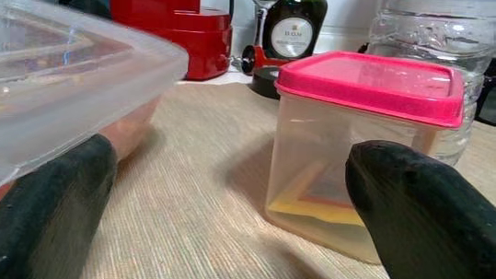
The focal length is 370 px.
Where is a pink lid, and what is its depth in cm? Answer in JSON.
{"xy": [429, 84], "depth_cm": 14.2}
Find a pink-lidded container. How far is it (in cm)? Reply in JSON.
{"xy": [343, 98], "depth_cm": 13.3}
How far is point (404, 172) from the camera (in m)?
0.076
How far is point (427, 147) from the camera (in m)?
0.122
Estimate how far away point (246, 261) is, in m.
0.137
